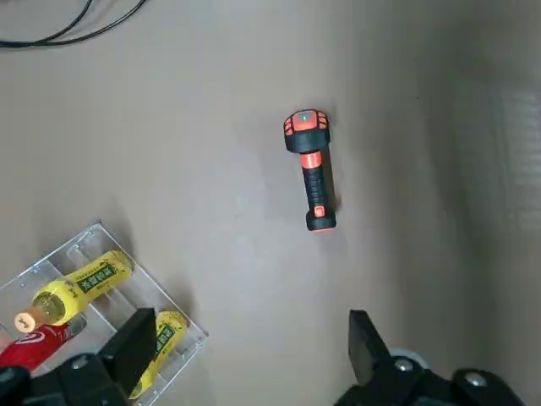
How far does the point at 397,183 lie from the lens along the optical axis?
1.851 ft

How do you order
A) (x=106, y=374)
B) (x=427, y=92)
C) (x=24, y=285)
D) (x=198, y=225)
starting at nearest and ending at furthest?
1. (x=106, y=374)
2. (x=427, y=92)
3. (x=198, y=225)
4. (x=24, y=285)

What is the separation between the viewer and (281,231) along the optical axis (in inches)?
23.63

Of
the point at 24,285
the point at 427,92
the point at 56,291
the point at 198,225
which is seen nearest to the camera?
the point at 56,291

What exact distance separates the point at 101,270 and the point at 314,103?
0.471 m

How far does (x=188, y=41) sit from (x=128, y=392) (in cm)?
57.5

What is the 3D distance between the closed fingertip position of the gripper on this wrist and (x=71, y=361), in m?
0.079

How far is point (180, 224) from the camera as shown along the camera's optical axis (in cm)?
61.9

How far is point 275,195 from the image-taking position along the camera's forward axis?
59.0cm

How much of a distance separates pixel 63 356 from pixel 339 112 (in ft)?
2.470

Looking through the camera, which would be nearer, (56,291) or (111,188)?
(56,291)

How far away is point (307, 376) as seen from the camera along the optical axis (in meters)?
0.646

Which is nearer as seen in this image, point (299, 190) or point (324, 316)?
point (299, 190)

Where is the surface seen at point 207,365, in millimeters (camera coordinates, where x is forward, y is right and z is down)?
(666, -132, 323)

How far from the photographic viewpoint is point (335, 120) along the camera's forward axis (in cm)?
55.6

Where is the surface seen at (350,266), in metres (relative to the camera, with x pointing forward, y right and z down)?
(0.598, 0.143, 0.106)

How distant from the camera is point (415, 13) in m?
0.517

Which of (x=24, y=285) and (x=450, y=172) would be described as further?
(x=24, y=285)

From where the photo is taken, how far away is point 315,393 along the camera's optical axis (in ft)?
2.136

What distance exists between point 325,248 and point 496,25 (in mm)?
448

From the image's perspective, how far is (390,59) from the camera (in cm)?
53.2

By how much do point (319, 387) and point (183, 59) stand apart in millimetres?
668

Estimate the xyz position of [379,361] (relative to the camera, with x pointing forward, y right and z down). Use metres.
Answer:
(0.102, 0.033, 0.048)

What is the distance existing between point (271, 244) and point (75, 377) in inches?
20.48

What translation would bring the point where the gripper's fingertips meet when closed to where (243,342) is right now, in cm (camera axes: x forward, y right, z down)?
(49.2, -4.8, 21.7)

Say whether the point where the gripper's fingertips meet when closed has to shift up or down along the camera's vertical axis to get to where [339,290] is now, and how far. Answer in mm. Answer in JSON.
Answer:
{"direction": "down", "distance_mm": 103}

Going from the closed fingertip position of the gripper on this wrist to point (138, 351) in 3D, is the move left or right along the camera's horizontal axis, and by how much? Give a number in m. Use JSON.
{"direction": "left", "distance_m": 0.042}
